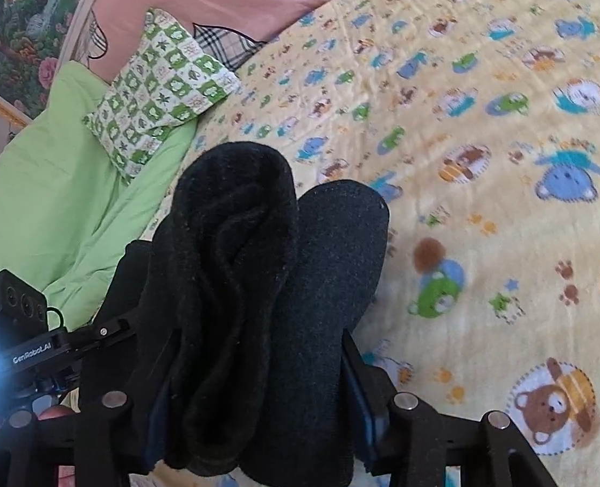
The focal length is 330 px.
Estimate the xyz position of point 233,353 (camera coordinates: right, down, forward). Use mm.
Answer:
(-19, 32, 92)

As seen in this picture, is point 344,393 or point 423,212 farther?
point 423,212

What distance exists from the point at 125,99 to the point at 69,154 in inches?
8.23

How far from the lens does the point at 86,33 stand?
54.3 cm

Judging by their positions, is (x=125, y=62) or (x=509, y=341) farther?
(x=125, y=62)

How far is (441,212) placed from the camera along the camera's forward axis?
15.0cm

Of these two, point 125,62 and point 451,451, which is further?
point 125,62

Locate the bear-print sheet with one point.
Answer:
[531,110]

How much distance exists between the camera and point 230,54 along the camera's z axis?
0.544 metres

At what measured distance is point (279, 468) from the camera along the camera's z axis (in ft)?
0.269

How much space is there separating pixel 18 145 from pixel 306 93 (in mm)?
815

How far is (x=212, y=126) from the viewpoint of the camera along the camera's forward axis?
1.823ft

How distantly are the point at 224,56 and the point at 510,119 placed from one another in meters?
0.561

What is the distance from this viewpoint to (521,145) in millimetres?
130

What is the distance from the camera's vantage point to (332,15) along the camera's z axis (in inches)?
16.28

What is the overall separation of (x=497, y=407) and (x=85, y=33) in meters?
0.923

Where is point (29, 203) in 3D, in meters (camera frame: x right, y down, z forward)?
(-0.639, -0.103, 0.594)

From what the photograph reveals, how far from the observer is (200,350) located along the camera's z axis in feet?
0.303
